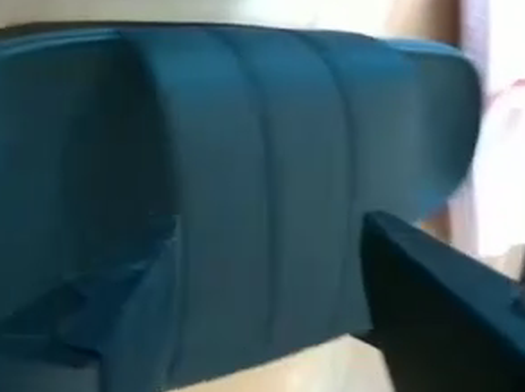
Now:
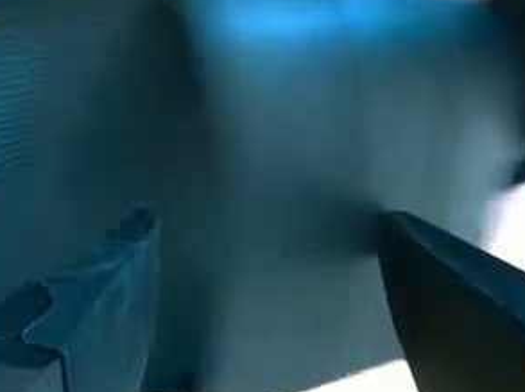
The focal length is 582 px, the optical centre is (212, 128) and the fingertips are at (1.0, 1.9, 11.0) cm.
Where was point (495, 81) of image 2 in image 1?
[402, 97]
